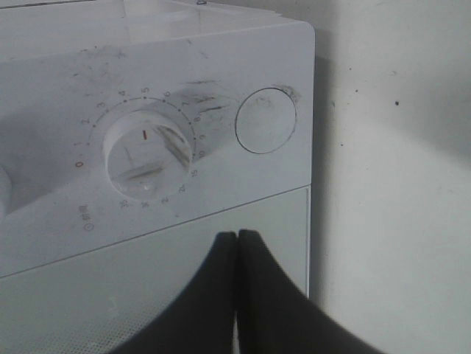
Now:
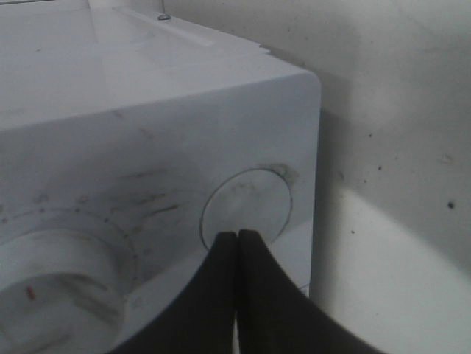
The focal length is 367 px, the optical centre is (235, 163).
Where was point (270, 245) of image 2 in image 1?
[281, 146]
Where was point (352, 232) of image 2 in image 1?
[341, 145]
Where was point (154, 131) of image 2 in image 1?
[209, 54]
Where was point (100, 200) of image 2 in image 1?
[177, 96]
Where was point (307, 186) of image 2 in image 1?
[306, 105]
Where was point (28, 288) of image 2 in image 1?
[144, 131]
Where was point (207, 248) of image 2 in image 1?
[240, 142]
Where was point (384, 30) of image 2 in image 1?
out of view
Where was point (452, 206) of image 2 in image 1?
[397, 104]
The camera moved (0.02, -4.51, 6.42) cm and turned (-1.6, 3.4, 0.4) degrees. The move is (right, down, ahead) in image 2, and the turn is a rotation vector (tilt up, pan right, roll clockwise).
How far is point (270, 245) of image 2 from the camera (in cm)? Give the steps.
Same point in image 1: (281, 146)
Lens distortion: small
With the camera's turn undone = (281, 146) rotated by (1.6, -3.4, -0.4) degrees = (259, 136)
Parallax in y = 136 - 245 = -109 px
Pixels from centre = 136 - 163 = -27 px
Depth = (focal length * move down - pixels from centre * move ahead) / parallax = (367 * (-4.51) - (-27) * 6.42) / (-109) = (-1655.17 - (-173.34)) / (-109) = -1481.83 / (-109) = 13.6 cm
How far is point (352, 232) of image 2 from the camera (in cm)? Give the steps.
Same point in image 1: (341, 145)
Lens distortion: small
With the camera's turn undone = (341, 145) rotated by (1.6, -3.4, -0.4) degrees = (318, 134)
Parallax in y = 134 - 232 = -98 px
Pixels from centre = 134 - 163 = -29 px
Depth = (focal length * move down - pixels from centre * move ahead) / parallax = (367 * (-4.51) - (-29) * 6.42) / (-98) = (-1655.17 - (-186.18)) / (-98) = -1468.99 / (-98) = 15.0 cm
